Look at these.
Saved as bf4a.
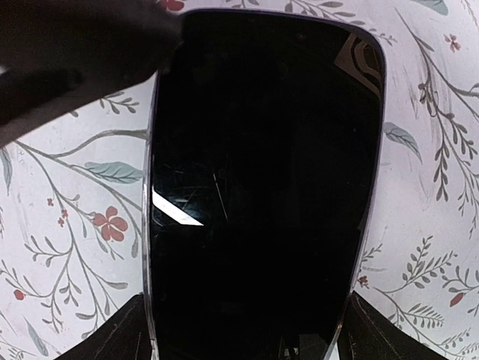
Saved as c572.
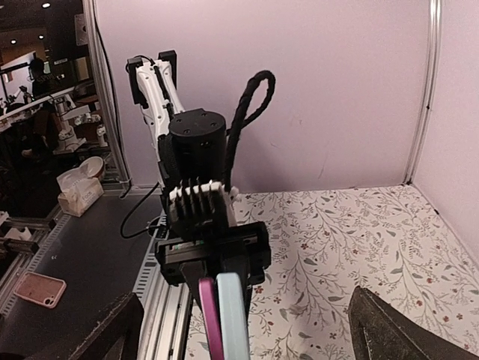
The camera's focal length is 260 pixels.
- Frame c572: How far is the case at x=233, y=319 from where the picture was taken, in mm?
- ~110 mm.
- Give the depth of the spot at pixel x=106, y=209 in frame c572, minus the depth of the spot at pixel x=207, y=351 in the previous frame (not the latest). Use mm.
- 650 mm.
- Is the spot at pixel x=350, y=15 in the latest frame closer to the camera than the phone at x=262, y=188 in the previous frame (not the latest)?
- Nope.
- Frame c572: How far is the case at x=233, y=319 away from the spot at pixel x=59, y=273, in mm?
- ~637 mm.
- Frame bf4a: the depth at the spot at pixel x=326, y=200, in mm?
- ~87 mm.
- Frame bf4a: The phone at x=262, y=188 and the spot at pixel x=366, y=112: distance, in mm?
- ~48 mm.
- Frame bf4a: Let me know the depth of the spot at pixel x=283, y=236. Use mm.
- ~89 mm.
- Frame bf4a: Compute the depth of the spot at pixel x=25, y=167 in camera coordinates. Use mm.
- ~91 mm.
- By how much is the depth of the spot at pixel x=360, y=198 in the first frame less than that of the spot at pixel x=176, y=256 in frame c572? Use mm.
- 111 mm.
